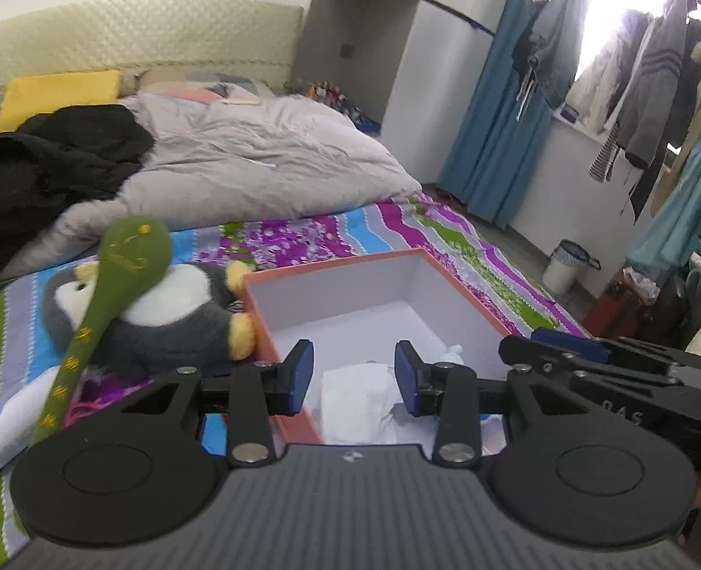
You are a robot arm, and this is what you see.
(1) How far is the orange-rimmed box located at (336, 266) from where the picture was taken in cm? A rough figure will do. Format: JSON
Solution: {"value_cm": 52}
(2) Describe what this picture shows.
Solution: A black gripper is held over an open box with a pinkish-orange rim on a colourful patterned surface, with a plush toy beside it and a bed and hanging clothes behind.
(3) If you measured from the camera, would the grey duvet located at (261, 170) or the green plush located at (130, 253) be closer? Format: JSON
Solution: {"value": "green plush"}
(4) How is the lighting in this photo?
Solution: Daylight from a bright window at upper right
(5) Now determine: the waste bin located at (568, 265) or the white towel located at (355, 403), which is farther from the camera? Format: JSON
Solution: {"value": "waste bin"}
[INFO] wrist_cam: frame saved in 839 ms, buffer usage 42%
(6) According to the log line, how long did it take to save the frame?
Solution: Saving the frame took 839 ms.
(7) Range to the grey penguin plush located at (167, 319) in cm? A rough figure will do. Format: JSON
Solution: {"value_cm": 38}
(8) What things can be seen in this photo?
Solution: Bed, duvet, yellow pillow, plush toy, open box, curtain, hanging clothes, bin, black gripper
